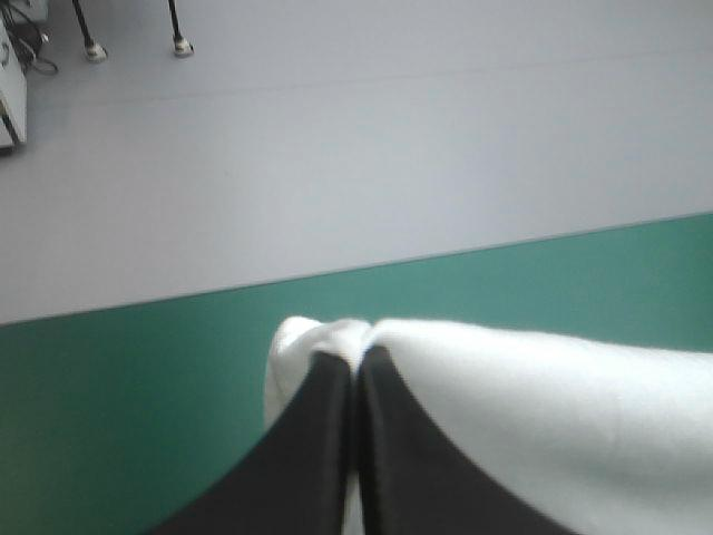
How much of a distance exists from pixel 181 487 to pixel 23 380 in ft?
0.617

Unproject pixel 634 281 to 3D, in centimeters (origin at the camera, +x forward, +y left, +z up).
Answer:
(62.9, -31.9, -4.7)

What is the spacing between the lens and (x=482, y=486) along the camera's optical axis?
0.069m

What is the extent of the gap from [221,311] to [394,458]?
53.5 cm

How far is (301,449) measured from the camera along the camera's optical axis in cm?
7.7

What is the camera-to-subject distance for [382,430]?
0.272 feet

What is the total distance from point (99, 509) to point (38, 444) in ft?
0.280

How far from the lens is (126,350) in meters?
0.552

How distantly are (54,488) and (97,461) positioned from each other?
0.120ft

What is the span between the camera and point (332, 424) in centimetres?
8.5

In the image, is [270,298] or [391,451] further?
[270,298]

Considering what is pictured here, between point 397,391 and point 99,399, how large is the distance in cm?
50.1

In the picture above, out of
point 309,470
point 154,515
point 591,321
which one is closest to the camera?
point 309,470

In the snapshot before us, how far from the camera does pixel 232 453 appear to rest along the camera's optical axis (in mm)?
488

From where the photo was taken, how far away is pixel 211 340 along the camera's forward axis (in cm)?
56.5

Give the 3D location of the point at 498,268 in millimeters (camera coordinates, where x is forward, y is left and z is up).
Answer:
(636, -169, -32)

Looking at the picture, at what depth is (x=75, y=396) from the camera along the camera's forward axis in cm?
51.7

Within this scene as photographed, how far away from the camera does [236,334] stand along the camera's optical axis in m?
0.570

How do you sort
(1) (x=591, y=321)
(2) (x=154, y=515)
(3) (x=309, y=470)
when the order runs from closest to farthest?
(3) (x=309, y=470), (2) (x=154, y=515), (1) (x=591, y=321)

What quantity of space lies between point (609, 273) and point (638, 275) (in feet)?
0.109

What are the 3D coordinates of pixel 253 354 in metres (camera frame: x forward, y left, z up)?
(0.556, 0.099, -0.116)
